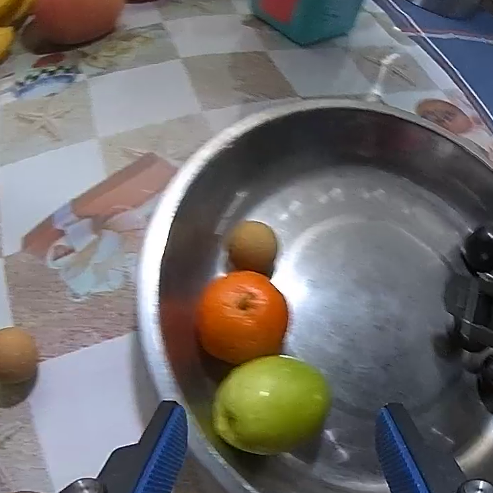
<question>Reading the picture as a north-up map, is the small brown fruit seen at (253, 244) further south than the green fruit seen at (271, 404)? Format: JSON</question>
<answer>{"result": "no"}</answer>
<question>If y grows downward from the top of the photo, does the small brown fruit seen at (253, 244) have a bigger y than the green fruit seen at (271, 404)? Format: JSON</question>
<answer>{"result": "no"}</answer>
